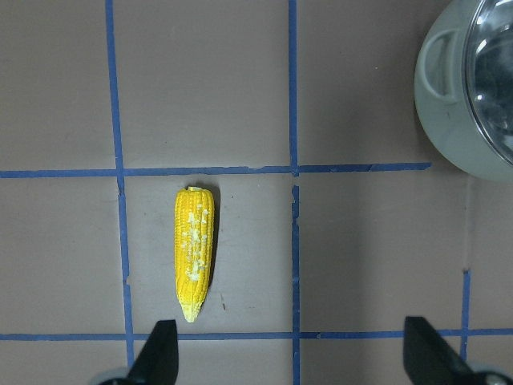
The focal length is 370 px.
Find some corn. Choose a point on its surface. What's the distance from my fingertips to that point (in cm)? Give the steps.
Where the fingertips would meet: pixel (287, 327), depth ~ 16.0 cm
Corn: pixel (195, 200), depth ~ 47.3 cm
Forward = object depth - fingertip depth = 47.3 - 16.0 = 31.3 cm
Right of the fingertips ~ -9.5 cm
Down from the fingertips ~ -4.7 cm
Straight-line distance = sqrt(forward**2 + right**2 + down**2) = sqrt(31.3**2 + (-9.5)**2 + (-4.7)**2) = 33.0 cm
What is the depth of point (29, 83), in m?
0.497
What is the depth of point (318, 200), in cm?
51.1
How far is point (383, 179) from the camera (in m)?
0.506
